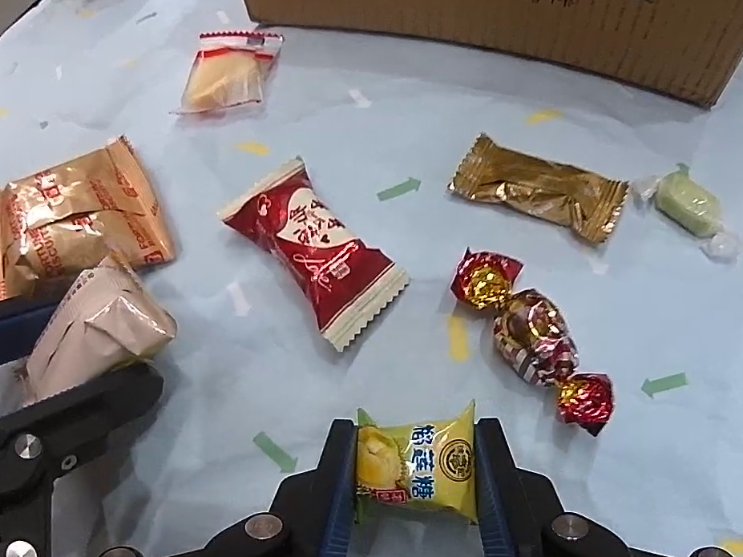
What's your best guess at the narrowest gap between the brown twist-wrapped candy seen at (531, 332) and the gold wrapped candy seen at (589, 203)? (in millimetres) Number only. 22
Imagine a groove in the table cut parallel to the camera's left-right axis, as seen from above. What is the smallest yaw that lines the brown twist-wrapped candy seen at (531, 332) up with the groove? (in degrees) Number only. 58
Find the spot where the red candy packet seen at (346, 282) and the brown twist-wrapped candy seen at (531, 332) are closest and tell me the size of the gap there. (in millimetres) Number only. 16
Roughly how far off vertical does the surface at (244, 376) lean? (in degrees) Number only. 90
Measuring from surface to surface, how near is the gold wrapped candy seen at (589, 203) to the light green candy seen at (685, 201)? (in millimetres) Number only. 14
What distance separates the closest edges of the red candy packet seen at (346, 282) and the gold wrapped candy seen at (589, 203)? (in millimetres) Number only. 35
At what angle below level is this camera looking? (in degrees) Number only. 62
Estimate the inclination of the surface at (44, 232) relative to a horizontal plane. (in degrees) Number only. 34
